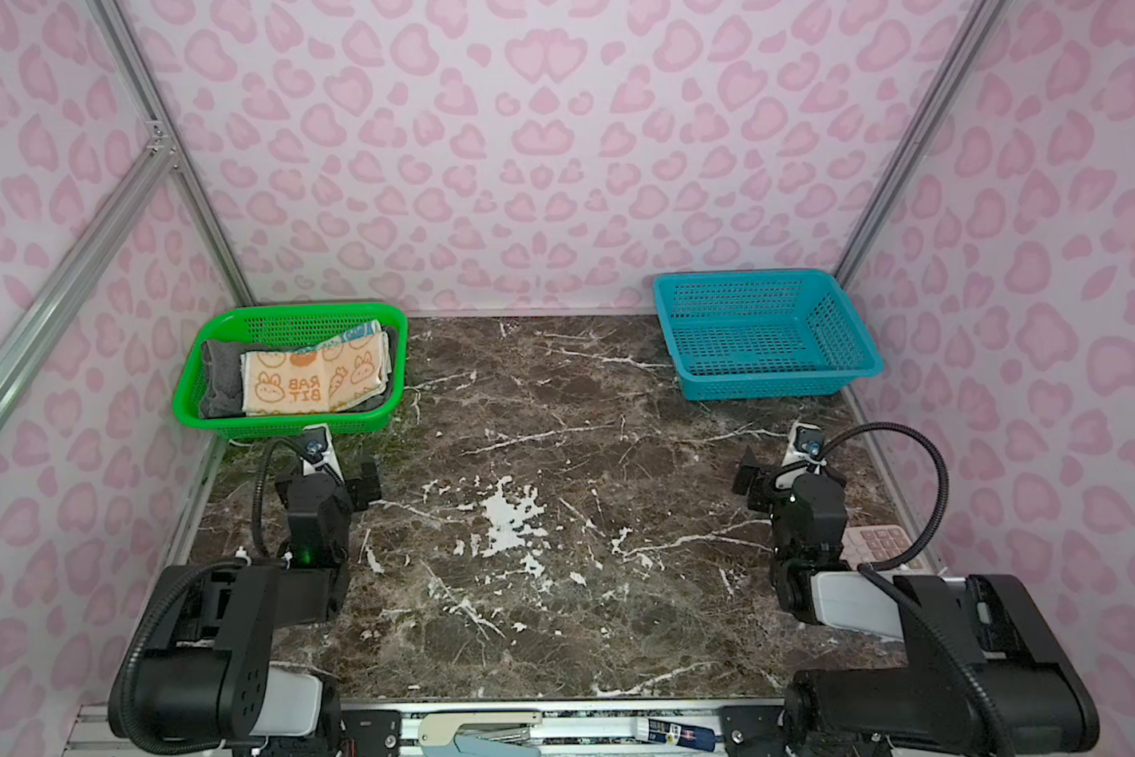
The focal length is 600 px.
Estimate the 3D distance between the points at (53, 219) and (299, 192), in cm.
38.4
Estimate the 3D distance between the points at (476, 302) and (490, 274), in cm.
8.0
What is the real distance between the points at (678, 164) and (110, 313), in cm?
91.8
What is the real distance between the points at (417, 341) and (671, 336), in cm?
49.0
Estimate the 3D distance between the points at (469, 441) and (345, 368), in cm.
25.2
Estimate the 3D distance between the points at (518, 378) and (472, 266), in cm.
24.2
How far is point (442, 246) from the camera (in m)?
1.147
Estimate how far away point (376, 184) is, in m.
1.037
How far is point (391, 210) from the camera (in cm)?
108.1
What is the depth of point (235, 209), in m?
1.074
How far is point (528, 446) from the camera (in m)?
1.033
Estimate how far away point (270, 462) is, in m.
1.017
